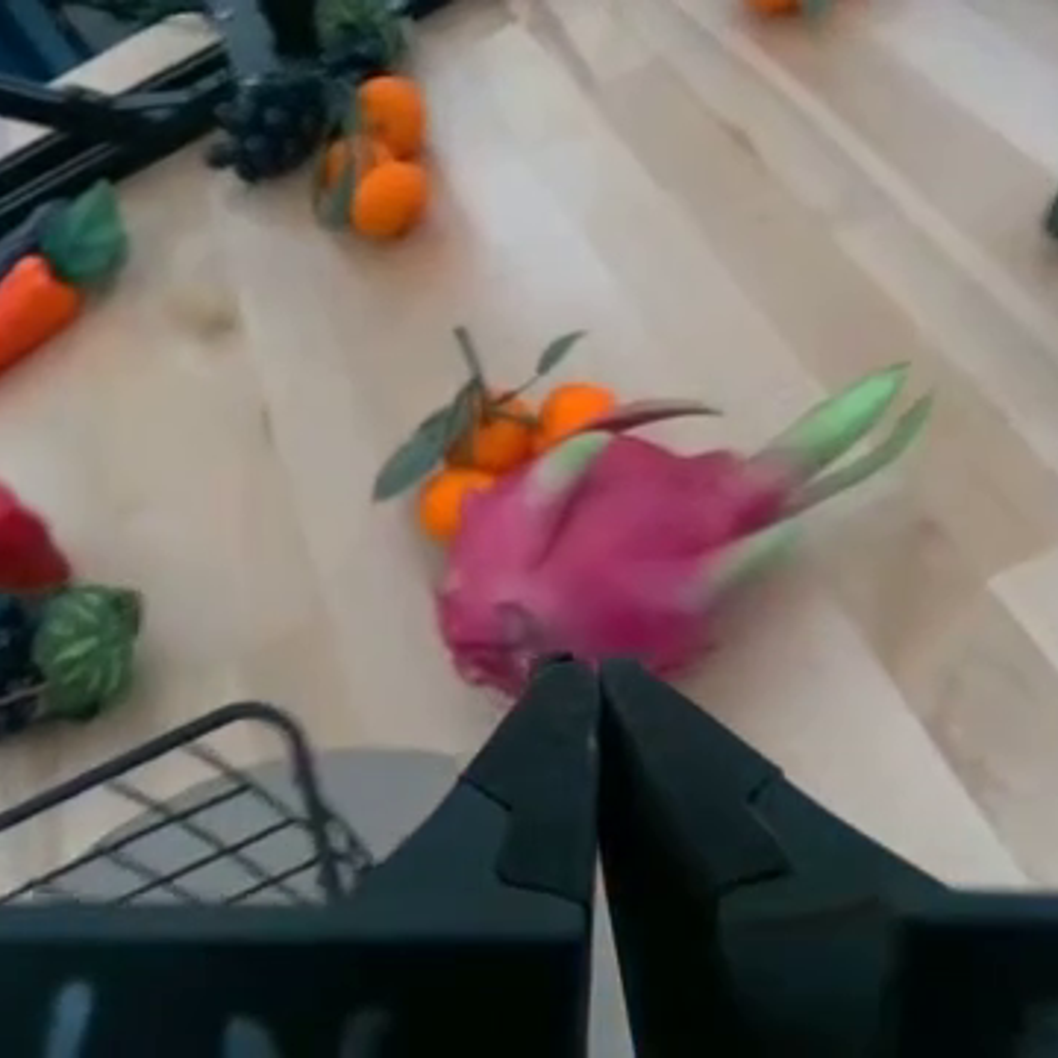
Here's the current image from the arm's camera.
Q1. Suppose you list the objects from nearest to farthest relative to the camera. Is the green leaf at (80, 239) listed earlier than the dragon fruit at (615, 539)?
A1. No.

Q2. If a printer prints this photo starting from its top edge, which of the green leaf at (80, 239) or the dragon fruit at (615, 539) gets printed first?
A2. The green leaf.

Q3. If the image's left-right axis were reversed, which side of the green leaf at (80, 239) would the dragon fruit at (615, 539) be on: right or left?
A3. Left.

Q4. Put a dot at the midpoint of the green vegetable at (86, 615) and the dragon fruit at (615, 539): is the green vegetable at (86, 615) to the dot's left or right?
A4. Left.

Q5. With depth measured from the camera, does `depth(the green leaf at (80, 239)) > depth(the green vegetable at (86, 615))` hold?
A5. Yes.

